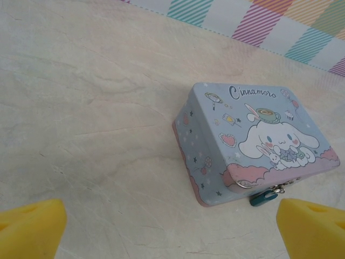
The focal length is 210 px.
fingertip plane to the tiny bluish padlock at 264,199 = 12.3 cm
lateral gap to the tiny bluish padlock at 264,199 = Right 11.3 cm
